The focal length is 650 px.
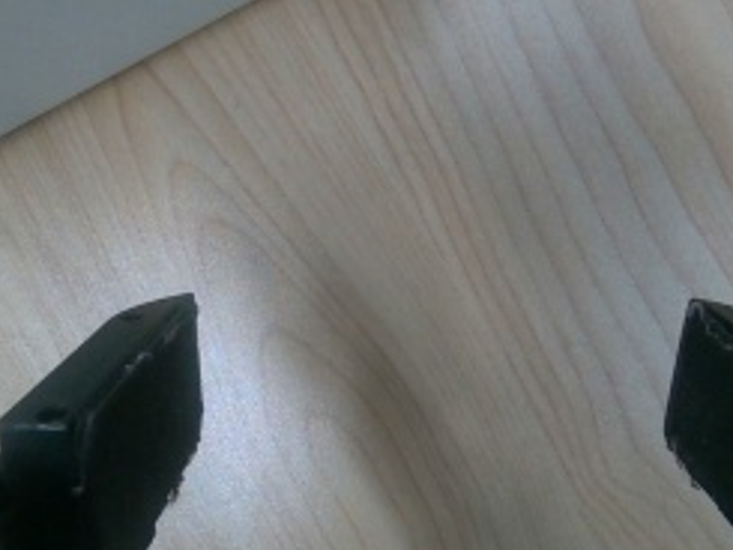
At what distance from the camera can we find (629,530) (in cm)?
15.3

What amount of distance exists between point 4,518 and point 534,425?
0.388 ft

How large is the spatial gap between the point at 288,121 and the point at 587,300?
8.2 cm

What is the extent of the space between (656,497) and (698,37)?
11.0 cm

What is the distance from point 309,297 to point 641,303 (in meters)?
0.079

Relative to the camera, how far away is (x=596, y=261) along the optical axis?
0.154 meters

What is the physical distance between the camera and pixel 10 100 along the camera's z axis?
135 mm

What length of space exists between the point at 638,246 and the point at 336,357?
0.076 m

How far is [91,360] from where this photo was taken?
0.076 meters

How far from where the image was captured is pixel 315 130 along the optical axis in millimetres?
154

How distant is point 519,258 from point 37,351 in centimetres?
11.6

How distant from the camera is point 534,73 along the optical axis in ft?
0.506

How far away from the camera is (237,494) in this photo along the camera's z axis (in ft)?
0.501

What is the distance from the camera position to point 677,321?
153 mm

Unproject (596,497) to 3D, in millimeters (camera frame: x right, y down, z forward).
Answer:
(55, 54, 153)

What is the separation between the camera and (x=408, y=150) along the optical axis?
6.07 inches

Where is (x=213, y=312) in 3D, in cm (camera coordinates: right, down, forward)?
(-3.6, 0.9, 15.4)

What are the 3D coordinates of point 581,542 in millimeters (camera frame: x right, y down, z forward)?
(52, 64, 153)
